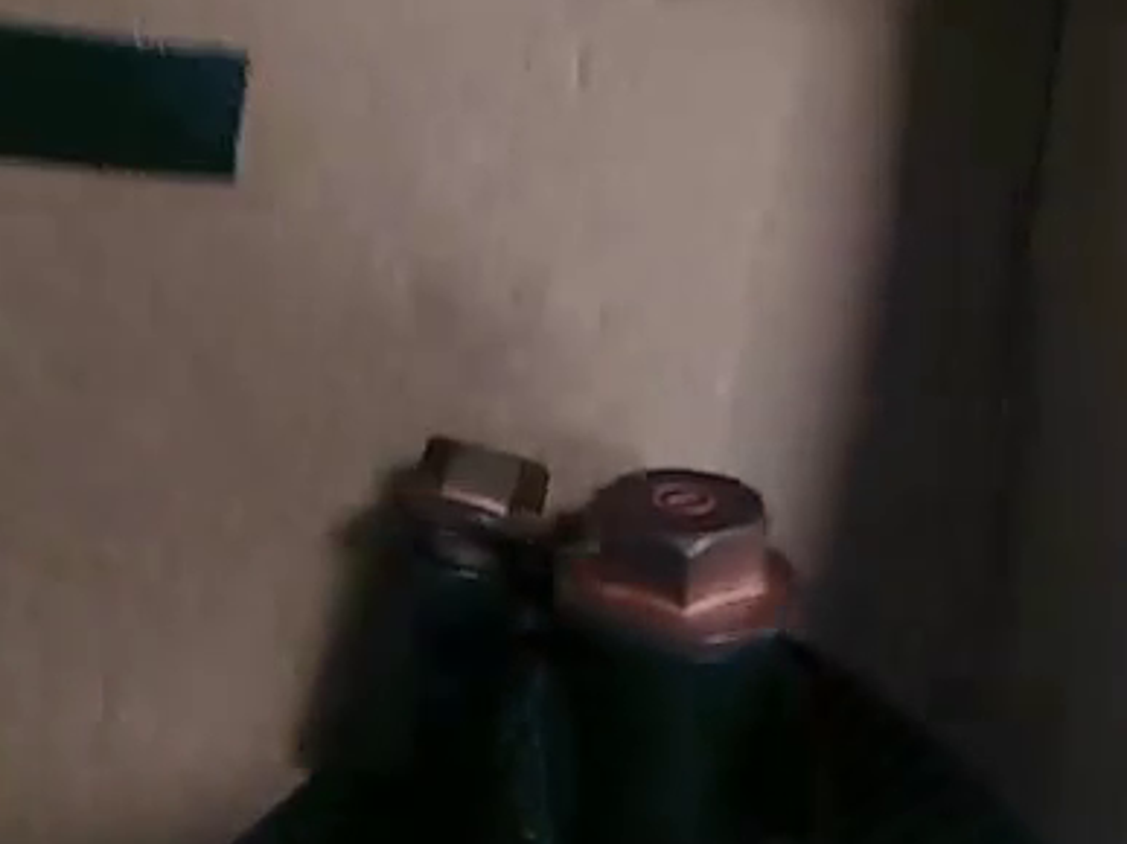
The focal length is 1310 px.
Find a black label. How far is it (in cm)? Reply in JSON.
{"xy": [48, 91], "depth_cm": 17.2}
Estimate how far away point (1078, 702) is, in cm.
13.3
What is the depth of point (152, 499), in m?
0.167
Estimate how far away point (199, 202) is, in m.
0.171
